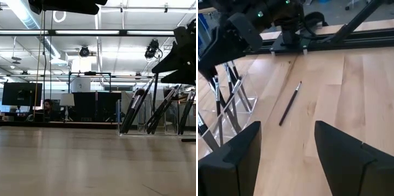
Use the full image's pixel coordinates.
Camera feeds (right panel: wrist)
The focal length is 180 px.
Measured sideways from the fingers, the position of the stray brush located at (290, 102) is 26 mm to the right.
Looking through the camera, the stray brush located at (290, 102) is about 391 mm away.
